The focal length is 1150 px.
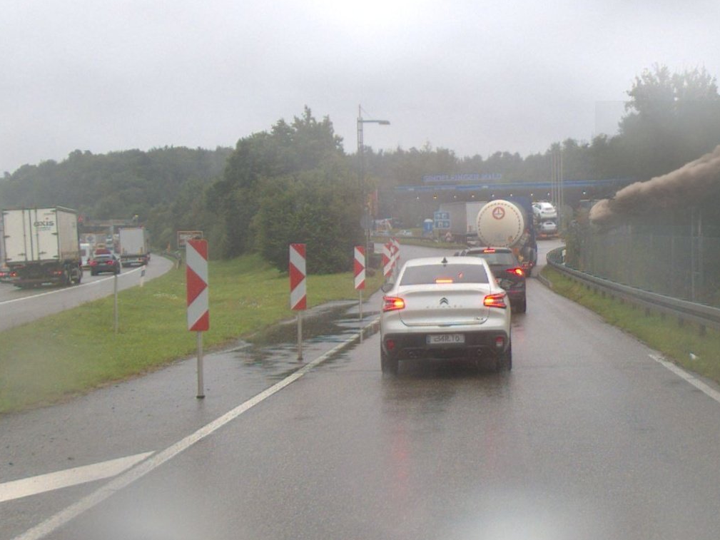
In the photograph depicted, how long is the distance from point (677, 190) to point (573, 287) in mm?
6592

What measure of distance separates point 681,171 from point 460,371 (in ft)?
68.4

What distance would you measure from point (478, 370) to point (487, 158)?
35.7 m

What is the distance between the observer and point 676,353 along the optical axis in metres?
17.2

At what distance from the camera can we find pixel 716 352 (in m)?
16.3

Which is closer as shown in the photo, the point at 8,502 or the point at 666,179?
the point at 8,502

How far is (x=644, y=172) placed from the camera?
33.2 m

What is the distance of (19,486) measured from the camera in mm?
8655

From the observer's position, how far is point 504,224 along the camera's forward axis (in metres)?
49.4

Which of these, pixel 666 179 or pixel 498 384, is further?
pixel 666 179

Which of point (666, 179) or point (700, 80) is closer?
point (666, 179)

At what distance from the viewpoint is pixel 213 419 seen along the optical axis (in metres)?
11.4

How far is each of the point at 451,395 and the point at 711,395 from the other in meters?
3.33

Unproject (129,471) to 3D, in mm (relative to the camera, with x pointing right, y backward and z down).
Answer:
(-1699, -8879, 1435)

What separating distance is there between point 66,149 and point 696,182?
1066 inches

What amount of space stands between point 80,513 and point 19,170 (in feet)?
8.40

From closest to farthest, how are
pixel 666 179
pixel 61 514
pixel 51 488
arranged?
pixel 61 514 → pixel 51 488 → pixel 666 179

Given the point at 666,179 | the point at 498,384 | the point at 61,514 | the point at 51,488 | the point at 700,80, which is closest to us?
the point at 61,514

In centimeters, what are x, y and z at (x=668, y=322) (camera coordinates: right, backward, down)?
(599, -2185, 98)

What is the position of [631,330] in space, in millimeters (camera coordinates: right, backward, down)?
(5376, -22393, 1144)

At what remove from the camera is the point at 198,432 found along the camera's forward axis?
35.3ft

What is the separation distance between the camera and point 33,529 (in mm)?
8430

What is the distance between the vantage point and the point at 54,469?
28.4ft
